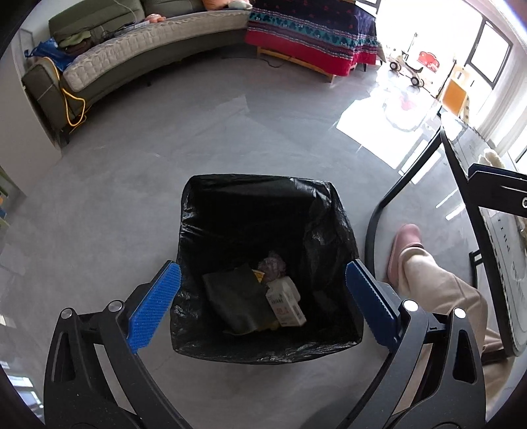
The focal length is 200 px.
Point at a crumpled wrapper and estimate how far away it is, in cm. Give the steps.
Position in the image: (271, 264)
Edges: (261, 271), (283, 261)
Size in pixels = √((283 − 261)² + (271 − 261)²) = 24 px
Actual size ≈ 5.8 cm
Depth = focal length × actual size ÷ size in pixels = 200 × 5.8 ÷ 24 = 48.3 cm
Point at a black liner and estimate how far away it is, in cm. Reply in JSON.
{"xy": [257, 195], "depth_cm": 39.5}
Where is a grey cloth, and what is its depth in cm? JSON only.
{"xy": [237, 300], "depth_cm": 40.7}
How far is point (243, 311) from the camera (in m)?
0.39
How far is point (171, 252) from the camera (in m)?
0.52
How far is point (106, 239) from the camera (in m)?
0.51
